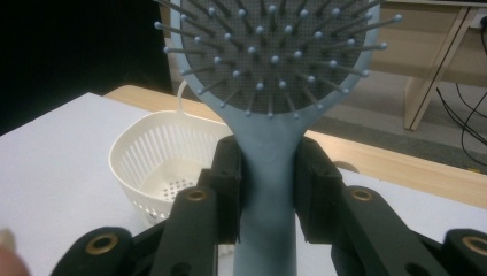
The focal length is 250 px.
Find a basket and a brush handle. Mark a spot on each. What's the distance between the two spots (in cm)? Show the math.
Basket: pixel (167, 167), depth ≈ 33.3 cm
Brush handle: pixel (268, 173), depth ≈ 8.9 cm
Offset across the image ≈ 11.3 cm
Depth offset = 33.3 − 8.9 = 24.4 cm
Distance = √(offset across the image² + depth offset²) = √(11.3² + 24.4²) = 26.9 cm
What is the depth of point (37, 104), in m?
1.048
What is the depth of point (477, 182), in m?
0.363
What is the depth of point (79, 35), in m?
1.163
